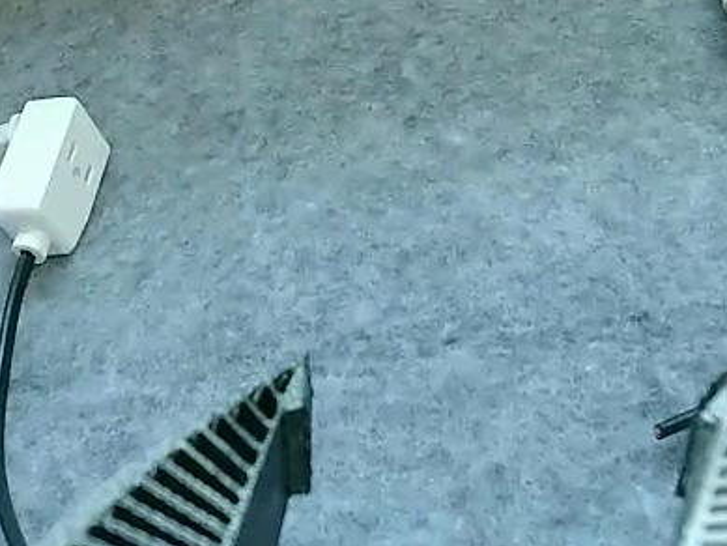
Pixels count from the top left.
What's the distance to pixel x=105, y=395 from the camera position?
24.6 centimetres
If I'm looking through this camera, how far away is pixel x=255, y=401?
12.1 centimetres
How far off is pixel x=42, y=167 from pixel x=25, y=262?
3.1 centimetres
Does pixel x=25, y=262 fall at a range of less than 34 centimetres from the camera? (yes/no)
yes
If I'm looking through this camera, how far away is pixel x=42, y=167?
26.8 centimetres
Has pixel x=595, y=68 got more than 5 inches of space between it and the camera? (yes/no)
yes
